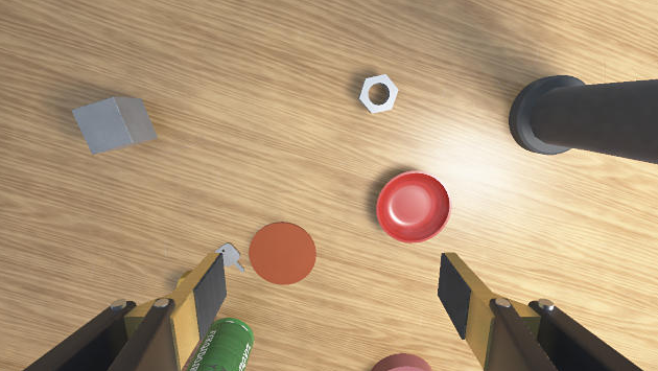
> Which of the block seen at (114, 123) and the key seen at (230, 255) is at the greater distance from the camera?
the key
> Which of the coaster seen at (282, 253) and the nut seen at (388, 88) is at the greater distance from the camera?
the coaster
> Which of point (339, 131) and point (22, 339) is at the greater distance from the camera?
point (22, 339)
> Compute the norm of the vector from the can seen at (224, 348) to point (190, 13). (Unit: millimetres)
390 millimeters
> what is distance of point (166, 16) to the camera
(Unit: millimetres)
353 millimeters
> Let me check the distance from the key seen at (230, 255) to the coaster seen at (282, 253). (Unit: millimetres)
69 millimeters
